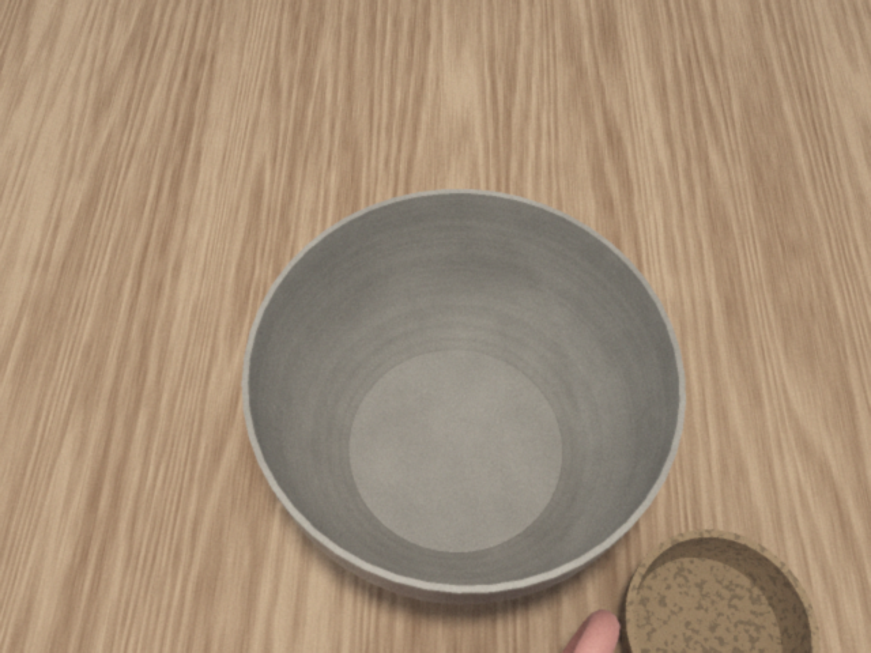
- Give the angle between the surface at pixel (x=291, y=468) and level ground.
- Around 69°
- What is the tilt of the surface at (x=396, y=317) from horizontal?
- Around 56°
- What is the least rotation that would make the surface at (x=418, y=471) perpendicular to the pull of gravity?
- Around 0°
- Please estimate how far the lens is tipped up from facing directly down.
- Around 28°
